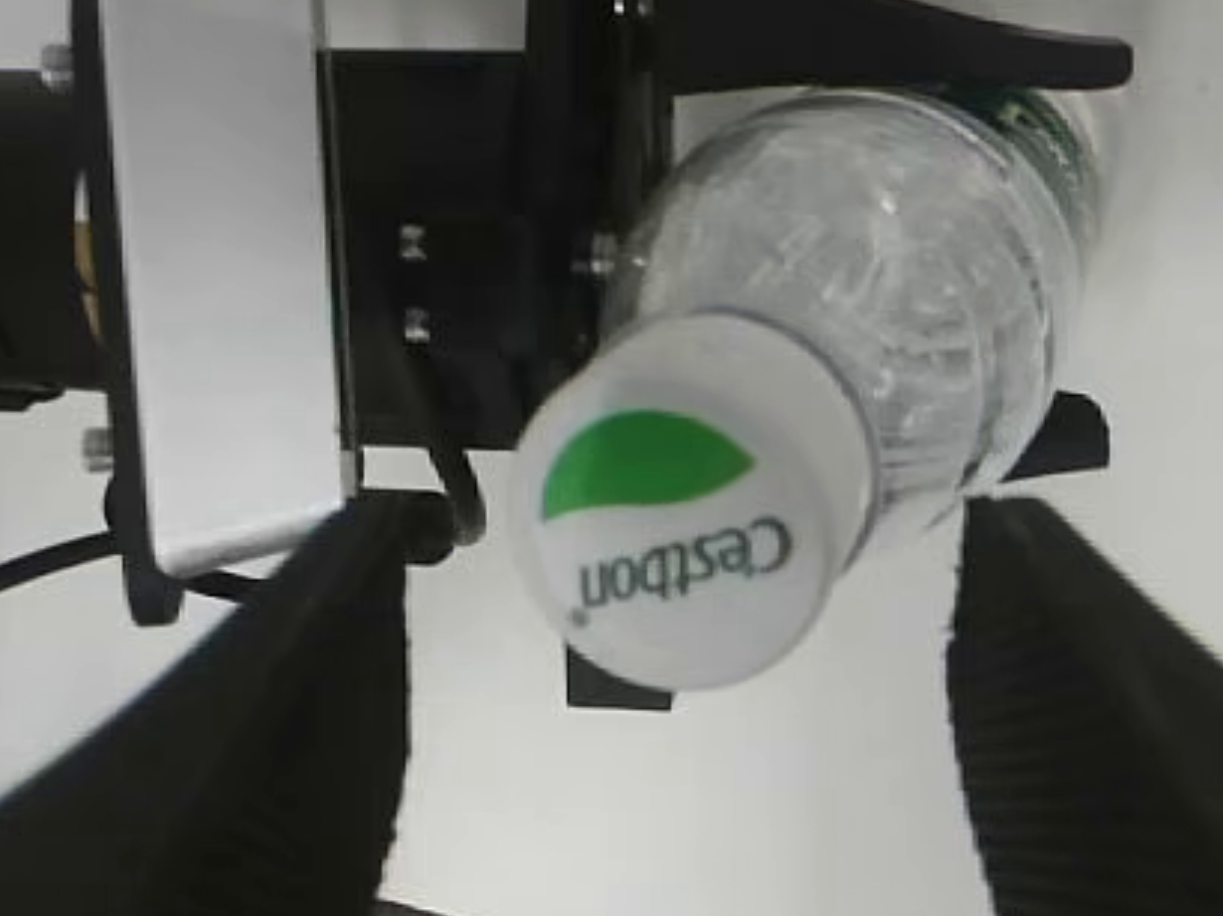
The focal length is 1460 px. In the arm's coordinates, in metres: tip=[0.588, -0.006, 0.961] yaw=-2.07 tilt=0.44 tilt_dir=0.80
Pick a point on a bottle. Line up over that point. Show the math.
Bottle: at (884, 270)
Where the gripper would land: (692, 598)
Gap right in the image ≈ 0.002 m
Gap up in the image ≈ 0.016 m
Image right, in the arm's axes = (cos(yaw), sin(yaw)) = (cos(-2.07), sin(-2.07)) = (-0.479, -0.878)
Image up, in the arm's axes = (-sin(yaw), cos(yaw)) = (0.878, -0.479)
Move = gap right · image right + gap up · image up = 0.002 · (-0.479, -0.878) + 0.016 · (0.878, -0.479) = (0.013, -0.009) m
New position = tip + move = (0.588, -0.006) + (0.013, -0.009) = (0.601, -0.015) m
Distance to move = √(0.013² + (-0.009)²) = 0.016 m
Already lined up (within 0.02 m)? 0.016 < 0.02, so yes
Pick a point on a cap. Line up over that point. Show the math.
Cap: at (696, 496)
Where the gripper would land: (692, 598)
Gap right in the image ≈ 0.001 m
Gap up in the image ≈ 0.009 m
Image right, in the arm's axes = (cos(yaw), sin(yaw)) = (cos(-2.07), sin(-2.07)) = (-0.479, -0.878)
Image up, in the arm's axes = (-sin(yaw), cos(yaw)) = (0.878, -0.479)
Move = gap right · image right + gap up · image up = 0.001 · (-0.479, -0.878) + 0.009 · (0.878, -0.479) = (0.007, -0.005) m
New position = tip + move = (0.588, -0.006) + (0.007, -0.005) = (0.595, -0.011) m
Distance to move = √(0.007² + (-0.005)²) = 0.009 m
Already lined up (within 0.02 m)? 0.009 < 0.02, so yes
